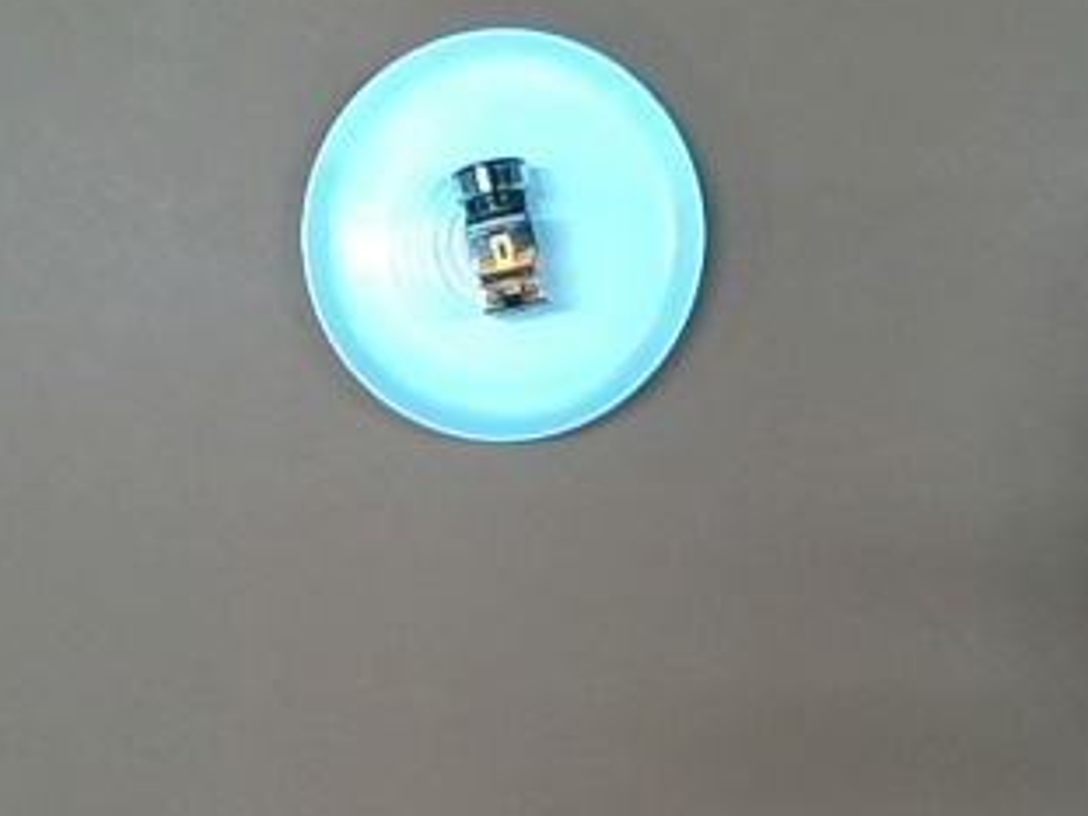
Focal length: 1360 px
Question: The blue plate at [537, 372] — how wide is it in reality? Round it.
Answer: roughly 18 centimeters

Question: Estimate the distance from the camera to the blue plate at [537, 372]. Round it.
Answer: roughly 64 centimeters

